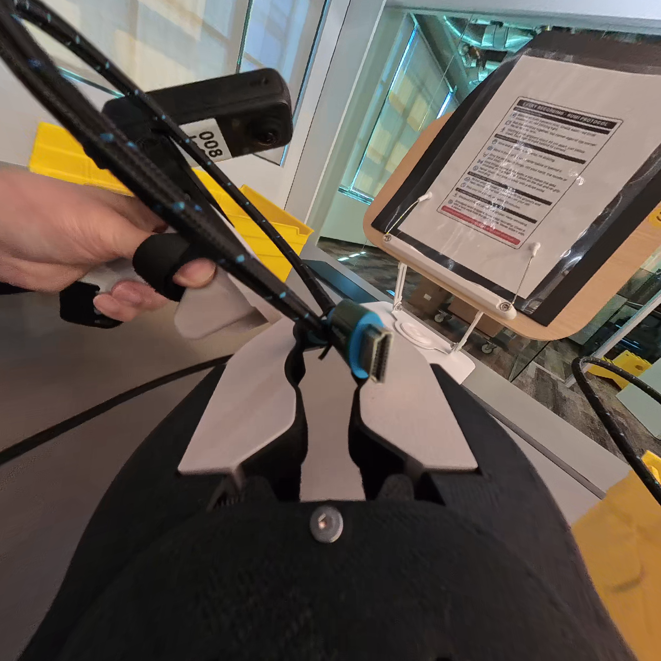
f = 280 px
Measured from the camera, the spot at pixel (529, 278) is 34.8cm away.
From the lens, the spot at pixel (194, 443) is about 6.9cm away.
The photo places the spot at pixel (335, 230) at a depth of 451.6cm.
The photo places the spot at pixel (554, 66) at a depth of 36.4cm.
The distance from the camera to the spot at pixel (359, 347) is 8.1cm.
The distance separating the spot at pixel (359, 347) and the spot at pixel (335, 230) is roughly 472.7cm.
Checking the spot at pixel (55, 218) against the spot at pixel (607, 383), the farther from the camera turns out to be the spot at pixel (607, 383).
